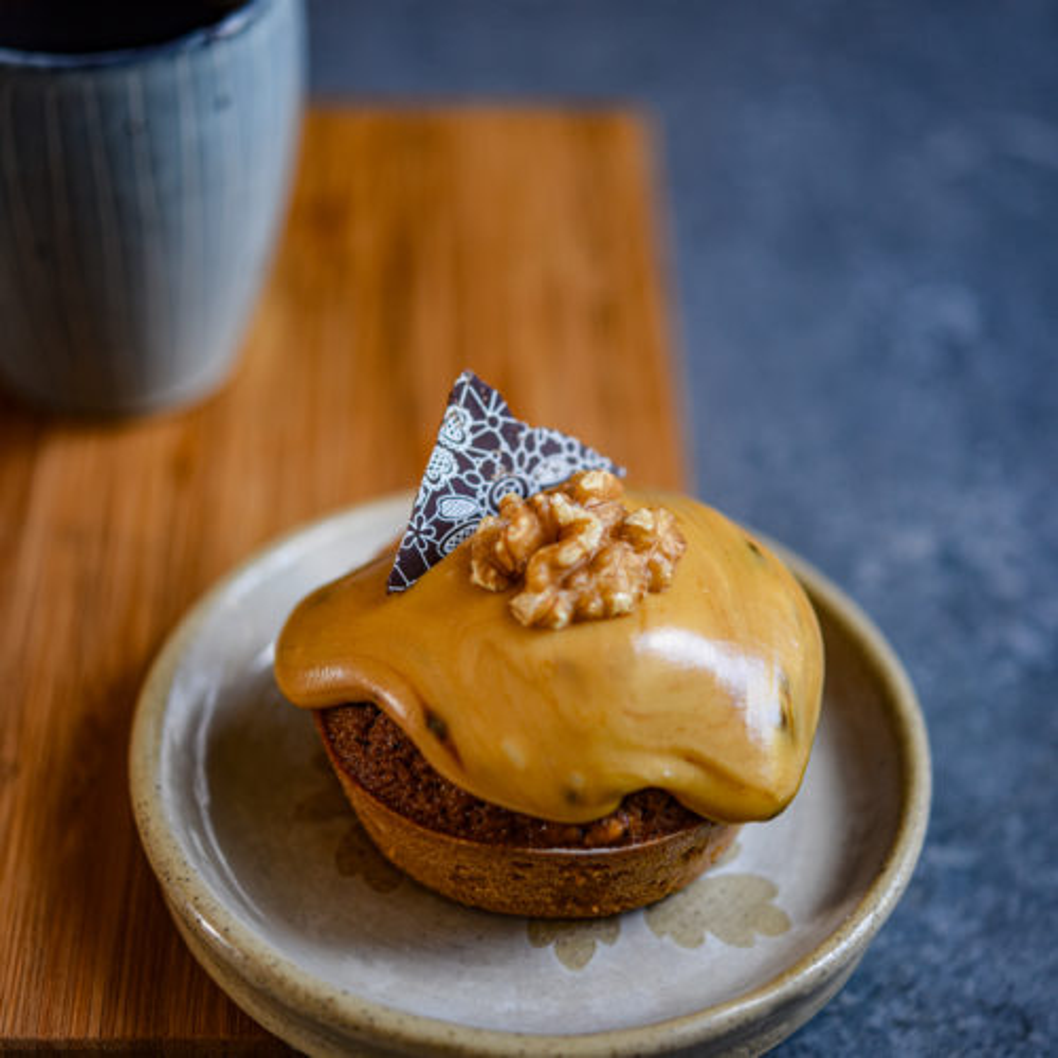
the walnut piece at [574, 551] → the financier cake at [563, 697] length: 2.1 cm.
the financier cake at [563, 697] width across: 7.7 cm.
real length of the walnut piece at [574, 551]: 3.0 cm.
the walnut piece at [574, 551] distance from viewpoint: 28.5 cm.
